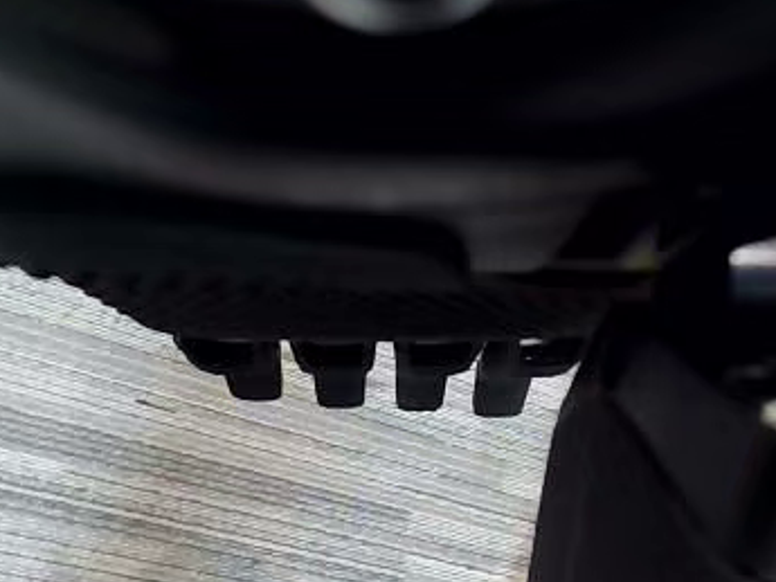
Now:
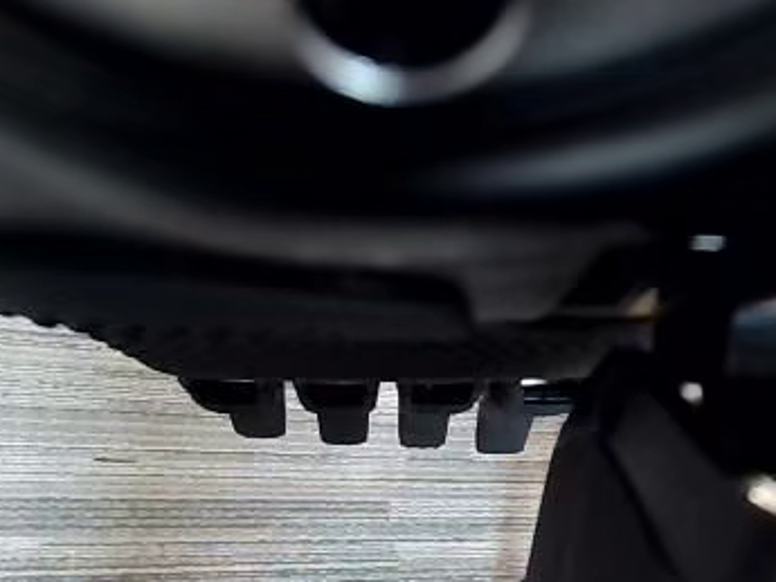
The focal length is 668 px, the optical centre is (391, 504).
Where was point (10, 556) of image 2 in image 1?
[31, 474]
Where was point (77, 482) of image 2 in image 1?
[113, 418]
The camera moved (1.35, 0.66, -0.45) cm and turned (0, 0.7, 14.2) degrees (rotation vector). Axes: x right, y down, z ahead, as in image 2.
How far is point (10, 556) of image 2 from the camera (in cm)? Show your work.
In image 1: (31, 474)
Lens distortion: small
With the camera's turn undone = (31, 474) rotated by (0, -0.7, -14.2) degrees = (24, 565)
Parallax in x = 24 - 10 = 14 px
Pixels from centre = 24 - 391 = -367 px
Depth = (focal length × move right - pixels from centre × move ahead) / parallax = (668 × 1.35 - (-367) × (-0.45)) / 14 = (901.8 - 165.15) / 14 = 736.65 / 14 = 52.6 cm
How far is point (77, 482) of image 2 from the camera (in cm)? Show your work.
In image 1: (113, 418)
Lens distortion: small
With the camera's turn undone = (113, 418) rotated by (0, -0.7, -14.2) degrees = (91, 490)
Parallax in x = 91 - 77 = 14 px
Pixels from centre = 91 - 391 = -300 px
Depth = (focal length × move right - pixels from centre × move ahead) / parallax = (668 × 1.35 - (-300) × (-0.45)) / 14 = (901.8 - 135) / 14 = 766.8 / 14 = 54.8 cm
